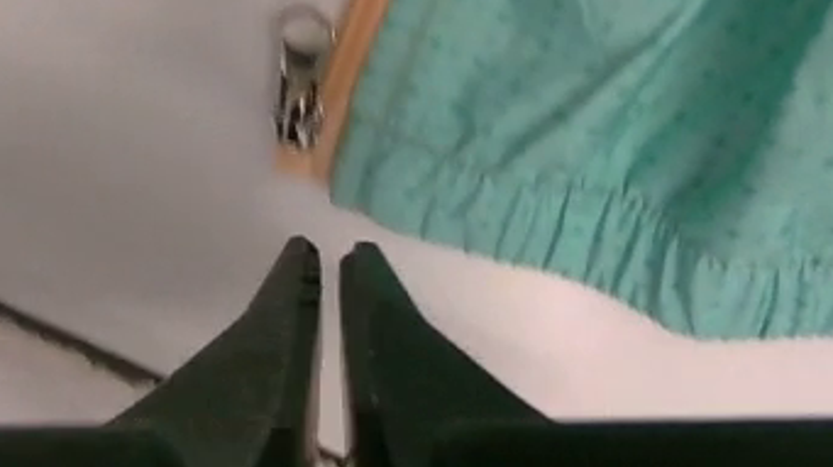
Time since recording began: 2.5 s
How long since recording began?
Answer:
2.5 s
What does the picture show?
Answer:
A dark two-fingered gripper is close to a teal gathered cloth with an orange-brown edge strip and a metal zipper-like piece on a pale surface.
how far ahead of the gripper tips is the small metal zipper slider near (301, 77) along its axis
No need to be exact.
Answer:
4 centimeters
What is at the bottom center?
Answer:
Two dark gripper fingers
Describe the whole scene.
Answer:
A piece of teal fabric with a gathered edge lies on a pale surface, with an orange-brown strip along its left side and a shiny metal piece with a ring on the strip. Two dark gripper fingers reach in from the bottom of the picture. A thin dark line crosses the surface at the lower left.
